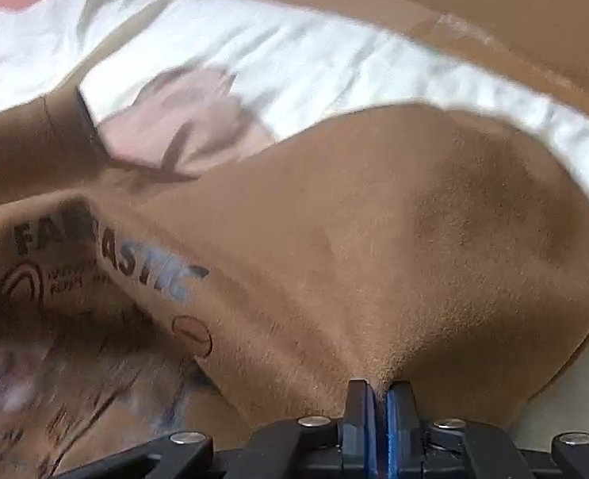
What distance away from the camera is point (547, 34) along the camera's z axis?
393mm

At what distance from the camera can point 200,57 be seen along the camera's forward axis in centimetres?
44.1

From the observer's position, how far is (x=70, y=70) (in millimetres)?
462

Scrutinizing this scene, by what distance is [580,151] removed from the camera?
323 mm

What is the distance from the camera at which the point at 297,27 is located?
45.0cm

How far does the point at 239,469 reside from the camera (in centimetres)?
8.0

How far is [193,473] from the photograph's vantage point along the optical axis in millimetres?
82

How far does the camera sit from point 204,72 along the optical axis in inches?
16.83

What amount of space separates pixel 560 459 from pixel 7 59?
0.56 m

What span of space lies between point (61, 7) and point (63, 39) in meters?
0.04

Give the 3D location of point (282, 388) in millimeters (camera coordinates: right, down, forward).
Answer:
(-4, 40, 157)

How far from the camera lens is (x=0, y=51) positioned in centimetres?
50.0

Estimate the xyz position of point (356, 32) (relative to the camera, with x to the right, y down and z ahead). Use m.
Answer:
(0.044, -0.160, 0.438)

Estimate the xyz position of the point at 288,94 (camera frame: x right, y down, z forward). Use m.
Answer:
(-0.006, -0.099, 0.399)
